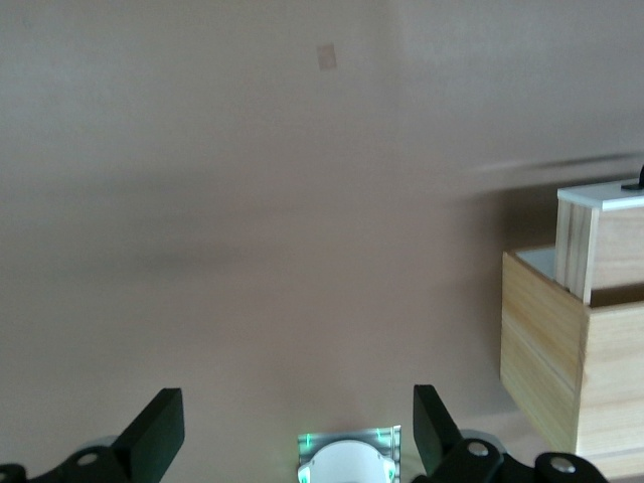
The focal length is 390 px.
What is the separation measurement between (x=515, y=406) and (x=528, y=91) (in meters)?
0.558

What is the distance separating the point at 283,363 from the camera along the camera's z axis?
67.2 cm

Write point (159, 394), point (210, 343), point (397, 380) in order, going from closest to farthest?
point (159, 394)
point (210, 343)
point (397, 380)

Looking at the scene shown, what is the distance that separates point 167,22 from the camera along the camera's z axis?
491 mm

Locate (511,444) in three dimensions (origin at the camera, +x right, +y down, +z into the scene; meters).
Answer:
(0.369, 0.392, 0.764)

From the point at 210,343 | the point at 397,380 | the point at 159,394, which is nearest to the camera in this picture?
the point at 159,394

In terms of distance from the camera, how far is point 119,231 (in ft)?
1.901

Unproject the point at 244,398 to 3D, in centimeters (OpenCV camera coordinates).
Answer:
(-14.5, 27.4, 69.5)

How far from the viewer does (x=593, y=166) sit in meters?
0.580

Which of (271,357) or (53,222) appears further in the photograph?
(271,357)

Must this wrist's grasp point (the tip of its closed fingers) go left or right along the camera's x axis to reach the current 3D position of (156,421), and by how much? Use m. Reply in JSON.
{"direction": "left", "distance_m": 0.044}

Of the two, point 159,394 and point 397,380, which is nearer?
point 159,394

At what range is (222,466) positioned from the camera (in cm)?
74.8

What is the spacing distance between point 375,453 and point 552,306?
0.446 meters

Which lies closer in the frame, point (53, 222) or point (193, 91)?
point (193, 91)

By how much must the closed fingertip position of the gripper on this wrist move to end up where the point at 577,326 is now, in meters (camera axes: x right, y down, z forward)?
(0.306, 0.033, 0.290)

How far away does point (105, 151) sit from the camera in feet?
1.772

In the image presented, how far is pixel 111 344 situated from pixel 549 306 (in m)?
0.672

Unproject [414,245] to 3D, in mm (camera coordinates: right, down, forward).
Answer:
(139, -1, 610)

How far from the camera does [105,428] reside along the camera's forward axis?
70.3 cm

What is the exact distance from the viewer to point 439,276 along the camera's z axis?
24.79 inches

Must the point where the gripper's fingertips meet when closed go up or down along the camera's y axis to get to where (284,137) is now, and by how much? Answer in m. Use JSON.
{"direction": "up", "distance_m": 0.214}

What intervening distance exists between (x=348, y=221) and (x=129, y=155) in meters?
0.327

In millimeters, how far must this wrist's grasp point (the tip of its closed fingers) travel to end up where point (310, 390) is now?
567

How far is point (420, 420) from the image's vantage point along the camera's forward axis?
13.9 cm

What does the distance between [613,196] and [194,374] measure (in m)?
0.655

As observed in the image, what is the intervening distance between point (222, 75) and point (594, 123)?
0.529 meters
